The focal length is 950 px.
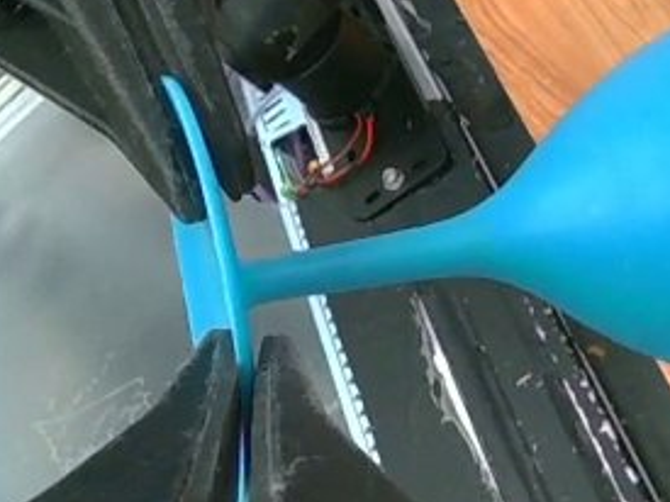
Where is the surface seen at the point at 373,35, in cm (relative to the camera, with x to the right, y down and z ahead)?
(2.4, -13.5, 59.4)

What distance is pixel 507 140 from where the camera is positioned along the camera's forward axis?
55.2 centimetres

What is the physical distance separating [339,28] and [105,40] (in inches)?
16.28

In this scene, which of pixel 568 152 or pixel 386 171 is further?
pixel 386 171

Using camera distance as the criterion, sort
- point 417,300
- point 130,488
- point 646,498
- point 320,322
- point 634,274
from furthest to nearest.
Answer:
point 320,322 → point 417,300 → point 646,498 → point 634,274 → point 130,488

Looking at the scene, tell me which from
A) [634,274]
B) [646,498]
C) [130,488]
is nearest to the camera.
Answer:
[130,488]

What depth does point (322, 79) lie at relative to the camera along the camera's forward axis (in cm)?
56.3

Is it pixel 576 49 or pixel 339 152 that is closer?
pixel 576 49

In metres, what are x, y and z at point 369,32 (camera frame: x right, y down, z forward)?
(0.021, -0.135, 0.588)

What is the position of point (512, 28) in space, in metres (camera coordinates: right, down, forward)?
(0.107, -0.135, 0.574)

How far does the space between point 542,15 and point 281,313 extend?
238mm

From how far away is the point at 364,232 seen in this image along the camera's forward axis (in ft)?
1.88

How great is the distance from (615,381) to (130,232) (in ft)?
1.31

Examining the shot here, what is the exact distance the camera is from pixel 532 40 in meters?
0.56

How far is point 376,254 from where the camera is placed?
6.69 inches

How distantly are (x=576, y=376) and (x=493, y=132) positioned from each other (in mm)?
165

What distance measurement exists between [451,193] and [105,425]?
290 mm

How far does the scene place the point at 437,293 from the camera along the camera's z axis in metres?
0.53

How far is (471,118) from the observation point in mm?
582

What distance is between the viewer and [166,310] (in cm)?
65.7

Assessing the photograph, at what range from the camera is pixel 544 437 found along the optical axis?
0.46 metres

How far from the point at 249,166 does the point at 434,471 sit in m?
0.35

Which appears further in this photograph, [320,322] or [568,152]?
[320,322]
